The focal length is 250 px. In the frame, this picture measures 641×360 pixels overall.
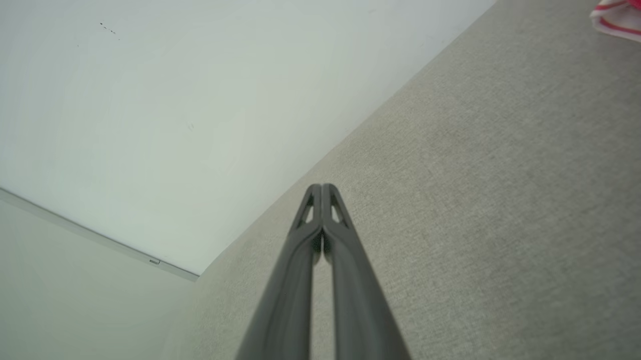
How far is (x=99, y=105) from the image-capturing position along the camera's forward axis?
1.979 ft

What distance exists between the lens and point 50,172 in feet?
2.35

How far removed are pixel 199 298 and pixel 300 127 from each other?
462mm

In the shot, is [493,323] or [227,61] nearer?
[493,323]

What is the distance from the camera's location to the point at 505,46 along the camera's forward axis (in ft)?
0.85

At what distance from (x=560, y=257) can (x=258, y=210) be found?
2.433 ft

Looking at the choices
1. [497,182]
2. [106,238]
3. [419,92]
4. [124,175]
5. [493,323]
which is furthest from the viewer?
[106,238]

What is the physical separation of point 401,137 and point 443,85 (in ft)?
0.28

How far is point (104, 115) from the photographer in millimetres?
618

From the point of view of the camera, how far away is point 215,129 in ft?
2.09

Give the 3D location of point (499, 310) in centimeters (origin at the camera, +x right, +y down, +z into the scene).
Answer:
(10.3, 7.6, 13.7)

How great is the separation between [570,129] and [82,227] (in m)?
1.26

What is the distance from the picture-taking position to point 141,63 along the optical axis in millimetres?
550

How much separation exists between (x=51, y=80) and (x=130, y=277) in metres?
0.70

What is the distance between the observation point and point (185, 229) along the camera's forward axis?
2.784 ft

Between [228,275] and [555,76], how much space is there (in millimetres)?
541

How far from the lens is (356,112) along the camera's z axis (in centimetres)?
61.0

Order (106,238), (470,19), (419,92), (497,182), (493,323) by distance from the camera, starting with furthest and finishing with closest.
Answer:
(106,238) > (470,19) > (419,92) > (497,182) > (493,323)

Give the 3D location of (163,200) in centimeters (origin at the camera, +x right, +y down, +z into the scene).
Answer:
(-49.6, 7.1, 77.5)

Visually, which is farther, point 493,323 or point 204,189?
point 204,189

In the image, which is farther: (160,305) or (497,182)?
(160,305)

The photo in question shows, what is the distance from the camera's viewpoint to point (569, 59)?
0.619 feet

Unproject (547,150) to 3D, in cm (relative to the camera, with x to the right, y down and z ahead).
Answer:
(15.6, -1.9, 16.3)
